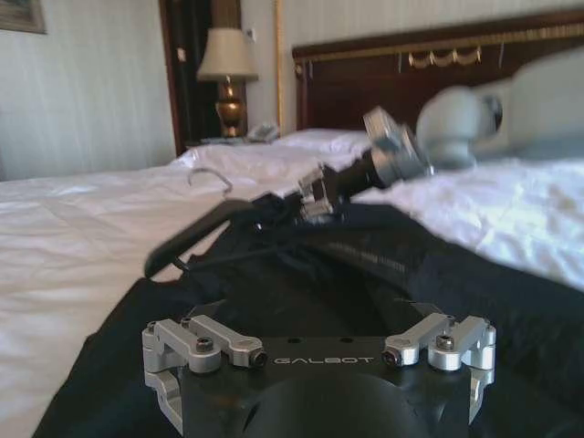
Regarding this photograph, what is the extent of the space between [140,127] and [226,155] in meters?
2.405

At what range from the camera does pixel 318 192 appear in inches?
21.29

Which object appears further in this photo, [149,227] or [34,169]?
[34,169]

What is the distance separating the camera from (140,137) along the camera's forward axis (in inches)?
138.35

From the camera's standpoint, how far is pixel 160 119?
3620mm

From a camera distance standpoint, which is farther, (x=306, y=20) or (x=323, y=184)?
(x=306, y=20)

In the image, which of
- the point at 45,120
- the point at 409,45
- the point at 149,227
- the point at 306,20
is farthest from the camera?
the point at 45,120

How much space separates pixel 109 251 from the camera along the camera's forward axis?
0.683 metres

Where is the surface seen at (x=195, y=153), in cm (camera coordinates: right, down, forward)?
(-47.2, -33.6, 173.9)

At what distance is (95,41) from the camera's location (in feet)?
10.037

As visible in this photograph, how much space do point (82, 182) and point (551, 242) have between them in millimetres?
1390

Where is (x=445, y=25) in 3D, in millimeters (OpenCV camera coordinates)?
(729, -948, 1706)

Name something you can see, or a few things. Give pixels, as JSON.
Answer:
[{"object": "black hanger", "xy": [204, 229]}]

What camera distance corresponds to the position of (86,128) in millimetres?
3150

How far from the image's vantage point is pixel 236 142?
96.85 inches

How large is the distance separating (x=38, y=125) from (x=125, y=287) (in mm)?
3098

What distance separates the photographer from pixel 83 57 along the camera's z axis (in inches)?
118.81

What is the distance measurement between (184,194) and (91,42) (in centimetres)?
276.5
